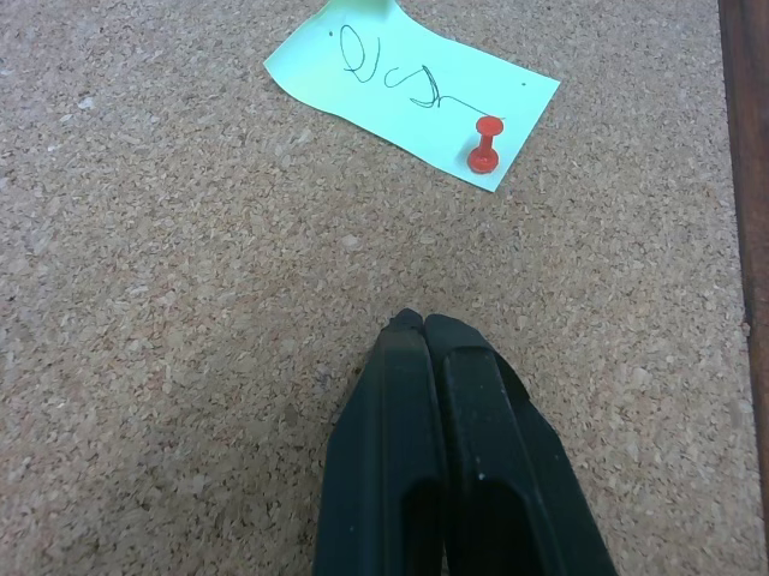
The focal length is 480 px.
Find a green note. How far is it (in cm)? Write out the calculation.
Location: (409, 79)
Opposite edges: (299, 27), (526, 139)
Size in pixels = sqrt((526 - 299)^2 + (139 - 27)^2) = 253 px
Real size: about 7.9 cm
Distance from the camera = focal length * real size / size in pixels = 480 * 7.9 / 253 = 15.0 cm
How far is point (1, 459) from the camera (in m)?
0.089
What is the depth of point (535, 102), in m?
0.142
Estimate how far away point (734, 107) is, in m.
0.146
